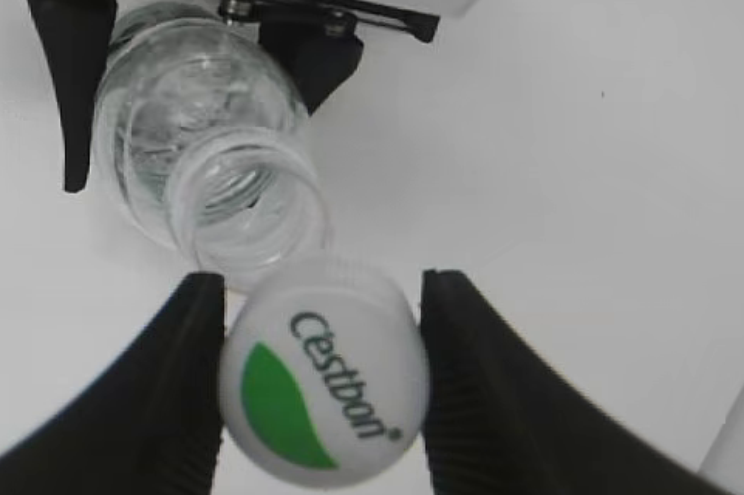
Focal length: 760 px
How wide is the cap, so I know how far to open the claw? Just about 29 millimeters.
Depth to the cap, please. The cap sits about 103 millimeters away.
